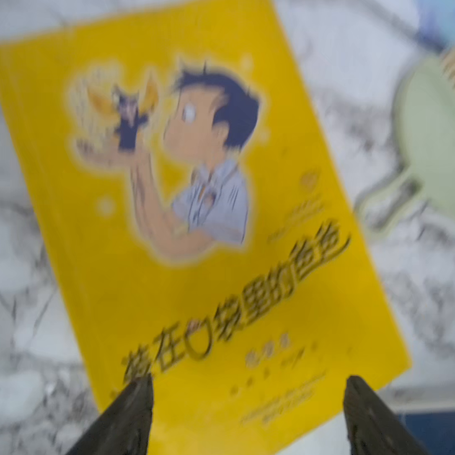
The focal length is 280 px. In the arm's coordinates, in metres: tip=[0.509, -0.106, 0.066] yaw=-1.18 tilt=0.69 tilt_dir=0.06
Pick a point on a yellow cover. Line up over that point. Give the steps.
Yellow cover: at (219, 285)
Spot straight below the gripper: (218, 355)
Error right in the picture ≈ 0.000 m
Error up in the picture ≈ 0.031 m
Picture right, in the arm's axes = (cos(yaw), sin(yaw)) = (cos(-1.18), sin(-1.18)) = (0.381, -0.925)
Picture up, in the arm's axes = (-sin(yaw), cos(yaw)) = (0.925, 0.381)
Move = error right × picture right + error up × picture up = 0.000 × (0.381, -0.925) + 0.031 × (0.925, 0.381) = (0.029, 0.012) m
Goal = tip + move = (0.509, -0.106) + (0.029, 0.012) = (0.538, -0.094) m
Length of the move = √(0.029² + 0.012²) = 0.031 m
Lined up before moving (within 0.02 m)? 0.031 ≥ 0.02, so no
